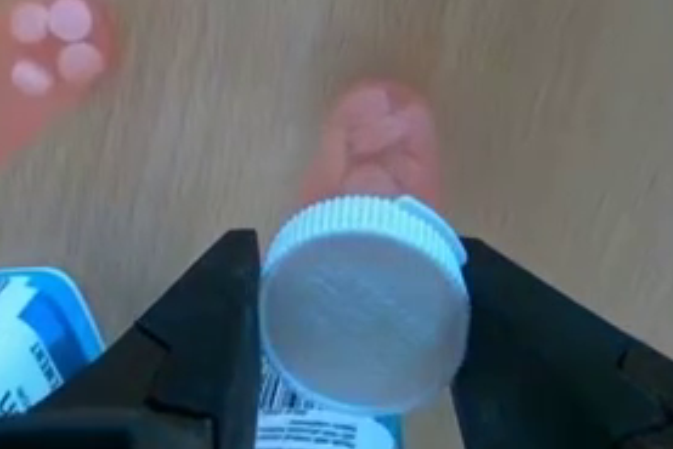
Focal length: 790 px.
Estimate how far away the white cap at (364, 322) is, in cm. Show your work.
Physical size ~ 2.7 cm
Opposite edges: (364, 197), (364, 413)
Size in pixels = 413 - 197 = 216 px
Distance from the camera = focal length * physical size / size in pixels = 790 * 2.7 / 216 = 9.9 cm
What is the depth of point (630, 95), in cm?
14.8
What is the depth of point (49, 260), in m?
0.18
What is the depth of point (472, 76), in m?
0.15
